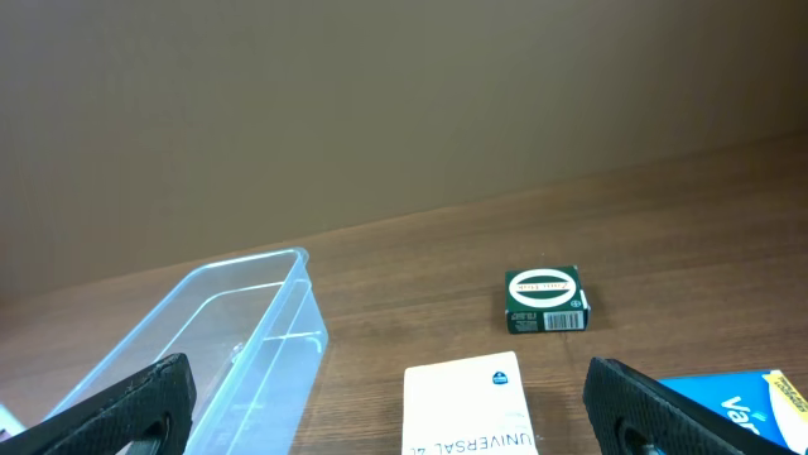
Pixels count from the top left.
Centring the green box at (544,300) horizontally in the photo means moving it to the left.
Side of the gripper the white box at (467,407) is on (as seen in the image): right
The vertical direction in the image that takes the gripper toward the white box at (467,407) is down.
